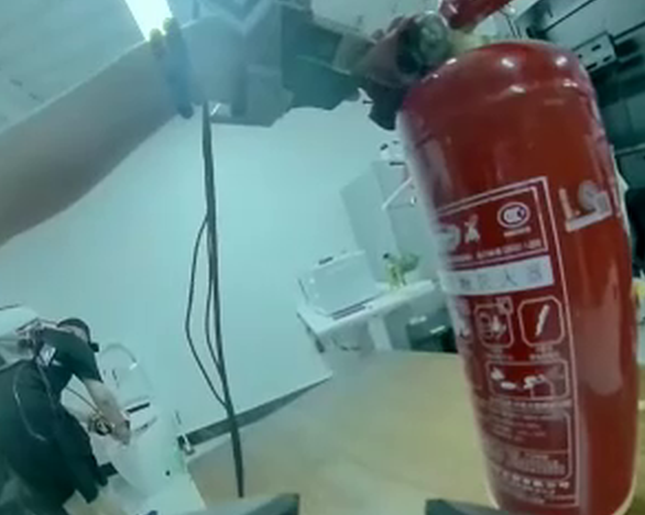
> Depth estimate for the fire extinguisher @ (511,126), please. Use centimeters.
Roughly 14.8 centimeters from the viewpoint.
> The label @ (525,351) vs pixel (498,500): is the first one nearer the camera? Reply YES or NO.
YES
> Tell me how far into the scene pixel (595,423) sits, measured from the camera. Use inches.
5.6 inches from the camera.
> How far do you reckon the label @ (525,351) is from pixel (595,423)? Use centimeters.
Best guess: 6.9 centimeters.
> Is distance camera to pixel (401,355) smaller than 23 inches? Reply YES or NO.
NO
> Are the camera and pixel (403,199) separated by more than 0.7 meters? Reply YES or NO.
YES
